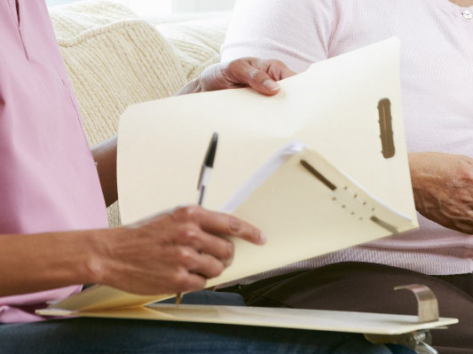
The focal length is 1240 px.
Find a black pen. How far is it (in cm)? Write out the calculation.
Pixel: (204, 178)
Endpoints: (177, 304), (215, 132)
Span in the image = √((215 − 177)² + (304 − 132)²) = 176 px
Physical span ≈ 14.7 cm
Distance = focal length × physical span / span in the image = 1240 × 14.7 / 176 = 103.6 cm
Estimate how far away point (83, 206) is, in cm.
116.0
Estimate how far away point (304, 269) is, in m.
1.343
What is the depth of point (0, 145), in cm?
106.6
